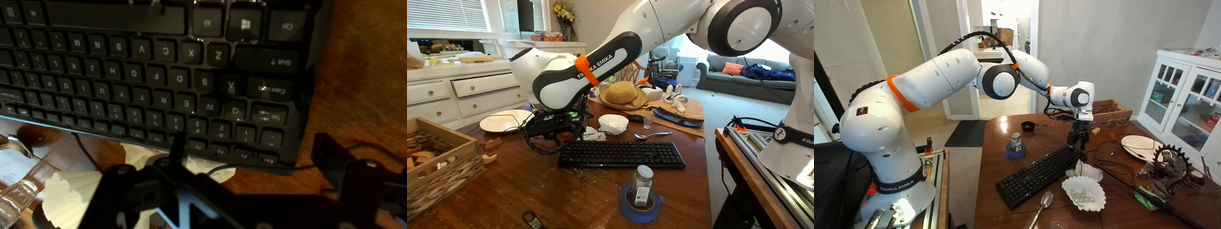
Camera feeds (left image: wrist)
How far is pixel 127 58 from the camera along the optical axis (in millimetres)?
177

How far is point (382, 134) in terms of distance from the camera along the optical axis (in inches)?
6.59

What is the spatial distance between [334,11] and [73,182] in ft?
0.92

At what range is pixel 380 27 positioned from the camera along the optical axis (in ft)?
0.44

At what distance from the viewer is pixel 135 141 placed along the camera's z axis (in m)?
0.21

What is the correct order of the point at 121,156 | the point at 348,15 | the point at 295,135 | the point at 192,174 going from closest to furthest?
the point at 192,174 < the point at 348,15 < the point at 295,135 < the point at 121,156

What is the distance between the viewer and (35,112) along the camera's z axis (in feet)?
0.77

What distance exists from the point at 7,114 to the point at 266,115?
278 mm

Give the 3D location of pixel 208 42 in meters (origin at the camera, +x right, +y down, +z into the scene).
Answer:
(0.002, -0.048, 0.152)

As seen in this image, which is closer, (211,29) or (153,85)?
(211,29)

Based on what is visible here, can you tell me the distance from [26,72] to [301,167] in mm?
254

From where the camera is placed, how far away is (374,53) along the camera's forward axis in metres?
0.14

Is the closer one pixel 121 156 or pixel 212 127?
pixel 212 127

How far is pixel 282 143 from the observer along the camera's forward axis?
0.555 feet

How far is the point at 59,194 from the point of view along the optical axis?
259 millimetres

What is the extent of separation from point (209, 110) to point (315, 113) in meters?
0.08

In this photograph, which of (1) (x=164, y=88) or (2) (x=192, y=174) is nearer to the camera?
(2) (x=192, y=174)

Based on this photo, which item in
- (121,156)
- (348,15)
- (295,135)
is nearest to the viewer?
(348,15)

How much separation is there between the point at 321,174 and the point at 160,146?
142 millimetres

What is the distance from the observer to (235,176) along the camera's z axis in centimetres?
23.2

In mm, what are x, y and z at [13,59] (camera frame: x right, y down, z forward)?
(-175, -50, 212)

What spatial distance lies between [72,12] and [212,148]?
0.475 ft

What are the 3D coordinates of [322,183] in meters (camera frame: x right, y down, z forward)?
(0.103, 0.060, 0.206)
